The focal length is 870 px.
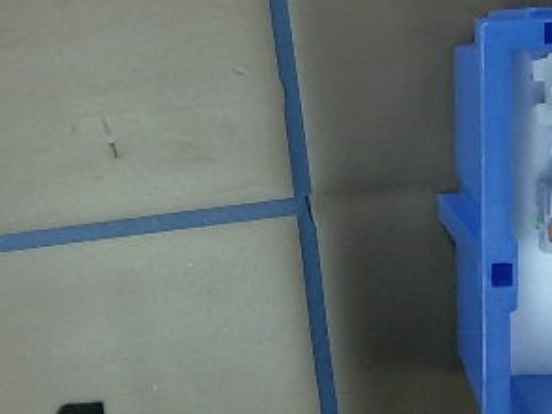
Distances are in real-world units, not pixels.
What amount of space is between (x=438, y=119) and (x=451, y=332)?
0.12m

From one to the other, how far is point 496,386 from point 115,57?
26.1cm

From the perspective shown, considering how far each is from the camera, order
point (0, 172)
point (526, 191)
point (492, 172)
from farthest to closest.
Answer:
point (0, 172) → point (526, 191) → point (492, 172)

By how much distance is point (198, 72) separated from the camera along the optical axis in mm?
472

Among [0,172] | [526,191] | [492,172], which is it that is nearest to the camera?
[492,172]

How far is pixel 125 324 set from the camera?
0.51 m

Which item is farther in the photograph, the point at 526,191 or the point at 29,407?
the point at 29,407

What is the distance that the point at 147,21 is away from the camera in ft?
1.53

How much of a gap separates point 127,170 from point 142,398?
0.441 feet

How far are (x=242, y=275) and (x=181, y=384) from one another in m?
0.07

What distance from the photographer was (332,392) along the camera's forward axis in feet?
1.67

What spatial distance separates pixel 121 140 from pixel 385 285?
0.552ft

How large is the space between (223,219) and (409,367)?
136 mm

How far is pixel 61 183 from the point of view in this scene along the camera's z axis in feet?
1.61

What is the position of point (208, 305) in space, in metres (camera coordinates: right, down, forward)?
(-0.039, 0.056, 0.502)

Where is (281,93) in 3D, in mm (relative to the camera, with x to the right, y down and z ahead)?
(3, -62, 472)

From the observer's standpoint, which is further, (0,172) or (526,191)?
(0,172)

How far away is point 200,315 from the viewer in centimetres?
50.3

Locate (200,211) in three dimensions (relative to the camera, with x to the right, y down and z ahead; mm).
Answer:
(-42, 2, 490)

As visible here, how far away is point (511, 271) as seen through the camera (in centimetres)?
35.1

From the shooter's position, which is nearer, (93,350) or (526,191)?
(526,191)

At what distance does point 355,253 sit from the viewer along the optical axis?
1.609ft

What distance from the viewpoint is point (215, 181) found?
48.5 cm
